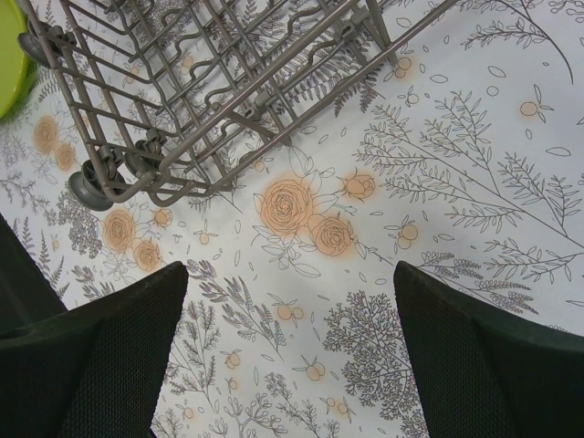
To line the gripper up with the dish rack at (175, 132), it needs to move 9.6 centimeters to the left.
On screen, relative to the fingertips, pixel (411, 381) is lower.
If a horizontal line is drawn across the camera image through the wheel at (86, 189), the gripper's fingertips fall below it.
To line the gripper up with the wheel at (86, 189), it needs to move 12.3 centimeters to the left.
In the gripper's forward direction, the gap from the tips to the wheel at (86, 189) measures 7.1 centimeters.
